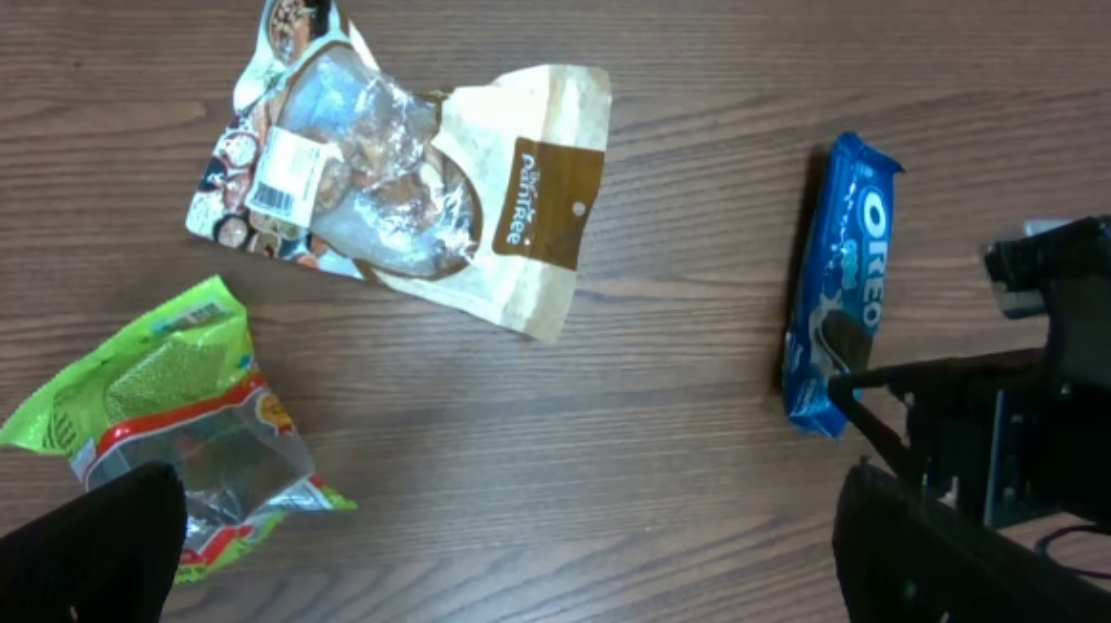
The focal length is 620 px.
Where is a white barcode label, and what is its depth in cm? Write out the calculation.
Location: (297, 155)
Edges: (276, 216), (304, 138)
Apparent size = √((304 − 276)² + (216 − 138)²) = 83 px
True size ≈ 4.5 cm
Distance = focal length × true size ÷ apparent size = 620 × 4.5 ÷ 83 = 33.6 cm
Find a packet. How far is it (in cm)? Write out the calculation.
Location: (415, 192)
Edges: (233, 100), (588, 214)
Apparent size = √((588 − 233)² + (214 − 100)²) = 373 px
True size ≈ 21.4 cm
Distance = focal length × true size ÷ apparent size = 620 × 21.4 ÷ 373 = 35.6 cm
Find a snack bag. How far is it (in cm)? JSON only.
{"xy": [165, 400], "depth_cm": 30.8}
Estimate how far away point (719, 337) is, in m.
0.409
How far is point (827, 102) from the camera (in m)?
0.428
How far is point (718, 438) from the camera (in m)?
0.406
